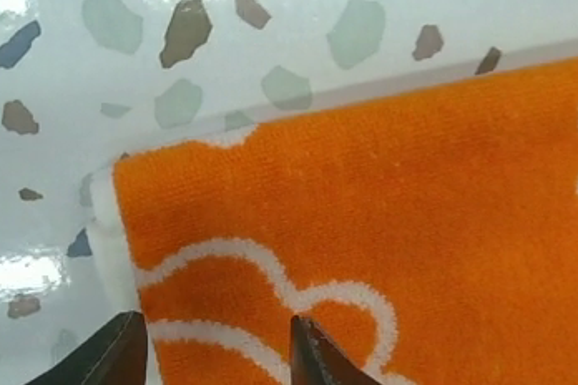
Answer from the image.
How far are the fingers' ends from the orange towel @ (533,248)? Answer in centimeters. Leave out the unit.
10.5
